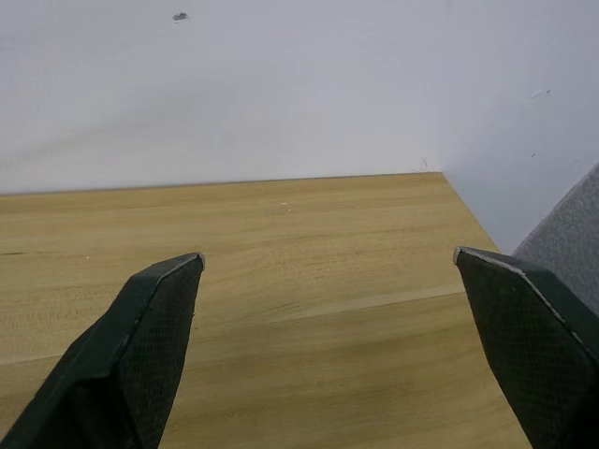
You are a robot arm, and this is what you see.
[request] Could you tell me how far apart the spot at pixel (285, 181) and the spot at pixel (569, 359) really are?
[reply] approx. 23 cm
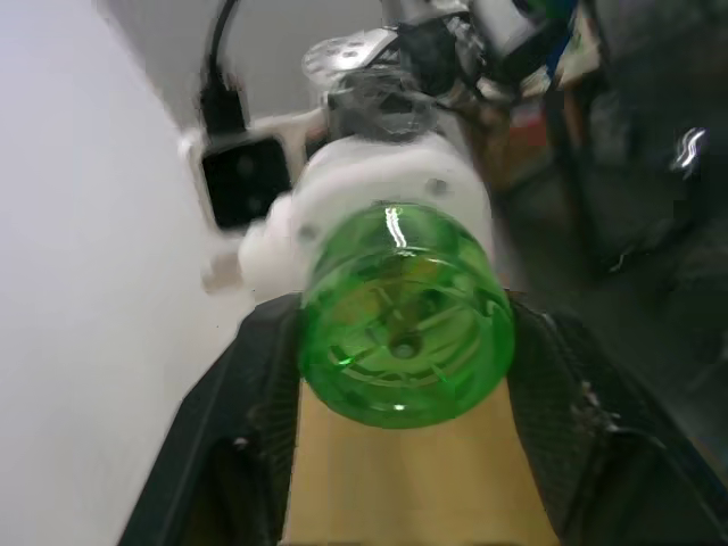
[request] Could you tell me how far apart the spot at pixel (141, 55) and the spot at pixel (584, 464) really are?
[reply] approx. 71 cm
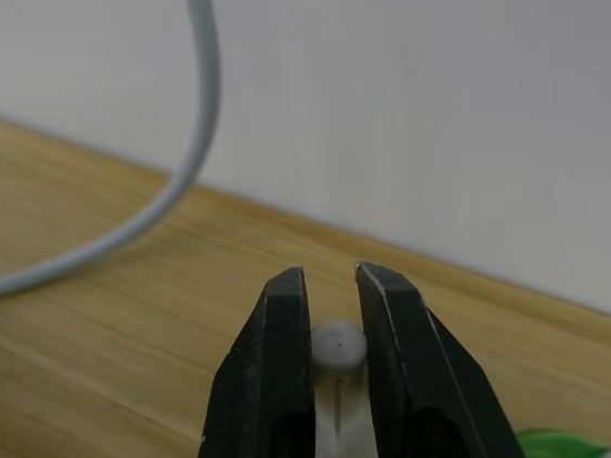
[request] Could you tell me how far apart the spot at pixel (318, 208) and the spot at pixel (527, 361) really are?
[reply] approx. 11 cm
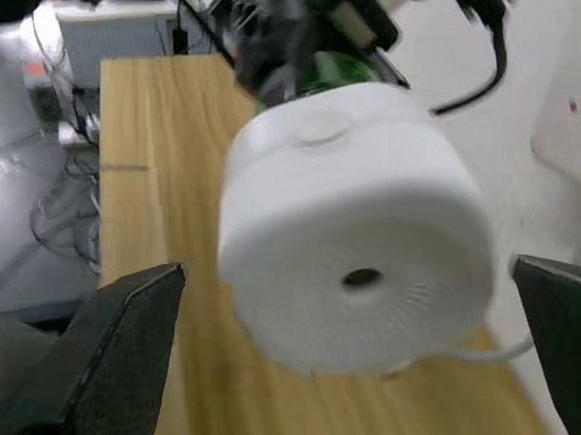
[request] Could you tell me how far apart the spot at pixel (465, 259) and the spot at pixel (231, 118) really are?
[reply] approx. 51 cm
